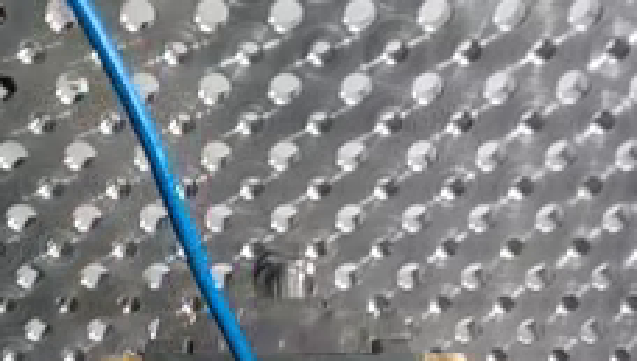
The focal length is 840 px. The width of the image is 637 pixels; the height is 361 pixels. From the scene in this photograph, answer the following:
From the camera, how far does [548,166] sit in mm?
257

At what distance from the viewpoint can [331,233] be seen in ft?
0.86

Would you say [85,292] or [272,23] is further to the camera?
[85,292]

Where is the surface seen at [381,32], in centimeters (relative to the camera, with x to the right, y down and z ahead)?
(1.7, -4.0, 23.8)

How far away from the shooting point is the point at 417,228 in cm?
26.2

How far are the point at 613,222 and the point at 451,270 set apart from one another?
0.167 ft

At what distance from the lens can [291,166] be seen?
9.92 inches

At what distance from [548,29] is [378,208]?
6.9 centimetres

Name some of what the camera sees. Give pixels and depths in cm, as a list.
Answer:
- perforated worktop (585, 116): 25.1 cm

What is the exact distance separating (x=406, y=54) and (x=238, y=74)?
0.155 feet

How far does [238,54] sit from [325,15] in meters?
0.03

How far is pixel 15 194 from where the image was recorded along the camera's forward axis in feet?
0.82

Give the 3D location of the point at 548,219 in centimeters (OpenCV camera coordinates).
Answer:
(7.1, 1.2, 26.4)

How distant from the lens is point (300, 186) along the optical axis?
0.26 meters

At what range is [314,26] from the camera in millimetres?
237

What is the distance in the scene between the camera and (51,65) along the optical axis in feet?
0.78

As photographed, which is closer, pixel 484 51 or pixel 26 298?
pixel 484 51
